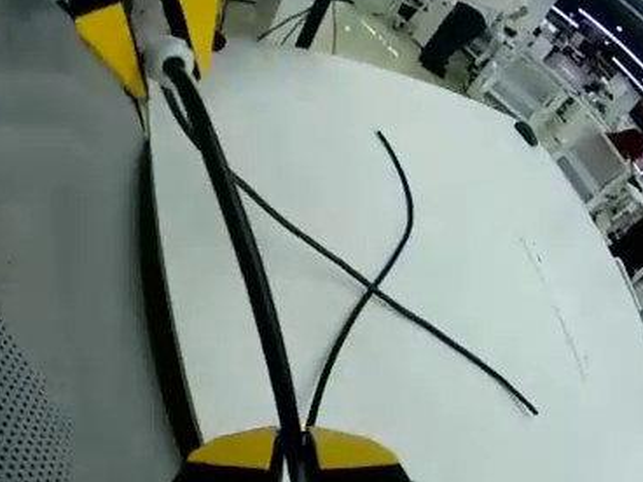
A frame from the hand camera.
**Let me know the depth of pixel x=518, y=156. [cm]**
85.3 cm.

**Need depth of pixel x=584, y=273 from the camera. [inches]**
26.7 in.

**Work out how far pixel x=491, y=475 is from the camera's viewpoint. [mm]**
297 mm.

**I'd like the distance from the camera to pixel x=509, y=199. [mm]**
658 mm.

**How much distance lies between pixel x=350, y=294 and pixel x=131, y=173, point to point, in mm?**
241 mm.

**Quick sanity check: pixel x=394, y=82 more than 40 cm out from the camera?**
Yep.

